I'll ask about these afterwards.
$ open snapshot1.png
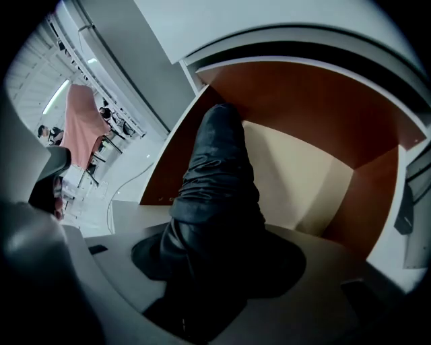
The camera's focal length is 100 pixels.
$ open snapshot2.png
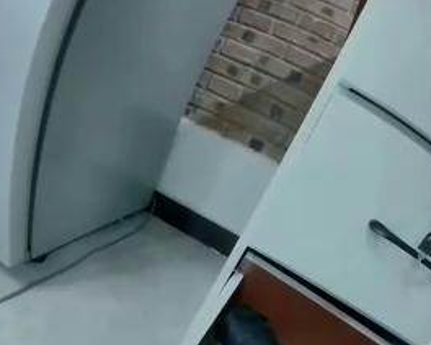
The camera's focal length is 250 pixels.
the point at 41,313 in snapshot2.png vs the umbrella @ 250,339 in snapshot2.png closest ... The umbrella @ 250,339 in snapshot2.png.
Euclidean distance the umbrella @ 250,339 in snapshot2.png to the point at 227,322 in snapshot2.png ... 4 cm.
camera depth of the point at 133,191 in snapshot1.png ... 44 cm.
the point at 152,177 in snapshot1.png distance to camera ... 17 cm.
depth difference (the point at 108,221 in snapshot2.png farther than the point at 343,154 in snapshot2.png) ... 41 cm.
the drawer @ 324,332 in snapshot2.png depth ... 26 cm.
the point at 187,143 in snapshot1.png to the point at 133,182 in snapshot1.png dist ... 52 cm.
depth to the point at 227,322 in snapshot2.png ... 26 cm.
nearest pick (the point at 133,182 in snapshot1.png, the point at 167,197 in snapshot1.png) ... The point at 167,197 in snapshot1.png.
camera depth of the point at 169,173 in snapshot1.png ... 19 cm.
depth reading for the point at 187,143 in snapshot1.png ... 18 cm.
